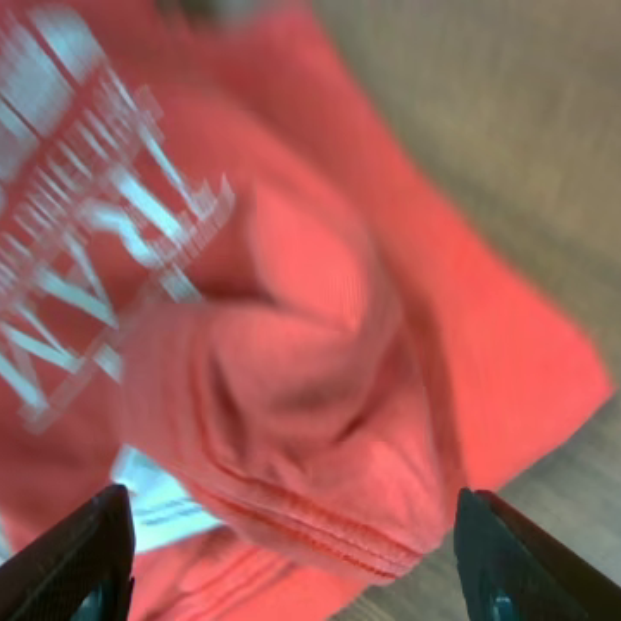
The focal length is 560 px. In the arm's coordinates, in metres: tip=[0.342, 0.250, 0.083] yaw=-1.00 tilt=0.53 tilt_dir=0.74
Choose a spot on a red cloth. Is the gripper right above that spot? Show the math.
Red cloth: pixel (123, 326)
Going straight down, the gripper lands at: (326, 459)
Gap right in the picture ≈ -0.061 m
Gap up in the picture ≈ 0.035 m
Picture right, in the arm's axes = (cos(yaw), sin(yaw)) = (cos(-1.00), sin(-1.00)) = (0.540, -0.841)
Picture up, in the arm's axes = (-sin(yaw), cos(yaw)) = (0.841, 0.540)
Move = gap right * picture right + gap up * picture up = -0.061 * (0.540, -0.841) + 0.035 * (0.841, 0.540) = (-0.004, 0.070) m
Target = tip + move = (0.342, 0.250) + (-0.004, 0.070) = (0.338, 0.320) m
Length of the move = sqrt((-0.004)^2 + 0.070^2) = 0.070 m
Lined up (within 0.02 m)? 0.070 >= 0.02, so no
